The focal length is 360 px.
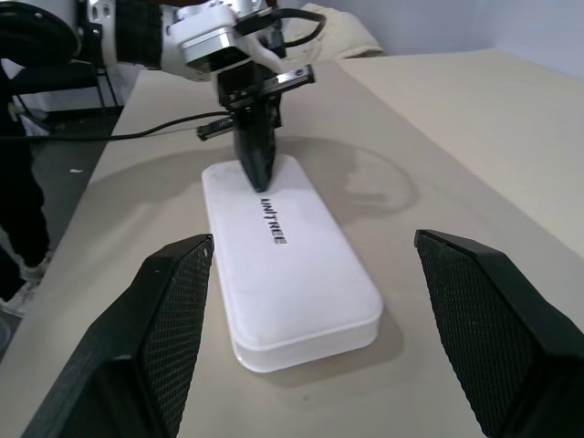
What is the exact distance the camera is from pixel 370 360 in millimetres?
198

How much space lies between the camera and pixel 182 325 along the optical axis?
7.5 centimetres

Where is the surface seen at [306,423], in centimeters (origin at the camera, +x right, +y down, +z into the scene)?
(0.9, 9.9, 17.1)

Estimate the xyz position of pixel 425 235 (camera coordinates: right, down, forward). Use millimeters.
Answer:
(39, 5, 100)

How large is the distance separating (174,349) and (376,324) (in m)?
0.153

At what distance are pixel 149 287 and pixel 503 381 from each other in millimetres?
68

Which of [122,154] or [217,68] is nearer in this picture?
[217,68]

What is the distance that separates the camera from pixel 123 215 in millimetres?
310

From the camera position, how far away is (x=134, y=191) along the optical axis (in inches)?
13.46

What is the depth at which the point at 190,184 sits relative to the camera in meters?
0.349

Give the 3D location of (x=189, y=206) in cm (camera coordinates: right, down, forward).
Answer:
(-8.7, -1.1, 32.1)

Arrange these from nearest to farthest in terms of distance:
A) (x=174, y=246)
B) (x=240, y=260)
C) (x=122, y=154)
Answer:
(x=174, y=246) → (x=240, y=260) → (x=122, y=154)

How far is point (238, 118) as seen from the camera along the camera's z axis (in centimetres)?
30.3

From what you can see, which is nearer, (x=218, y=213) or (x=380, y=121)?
(x=218, y=213)

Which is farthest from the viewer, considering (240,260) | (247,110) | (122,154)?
(122,154)

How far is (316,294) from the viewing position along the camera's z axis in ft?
0.704

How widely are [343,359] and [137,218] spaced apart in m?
0.209

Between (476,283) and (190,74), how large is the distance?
311mm

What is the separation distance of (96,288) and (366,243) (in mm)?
197

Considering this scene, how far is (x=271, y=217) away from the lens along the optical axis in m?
0.276

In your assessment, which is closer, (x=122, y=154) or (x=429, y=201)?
(x=429, y=201)

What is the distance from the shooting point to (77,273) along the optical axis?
0.257 meters

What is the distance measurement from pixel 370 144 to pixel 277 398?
12.16 inches
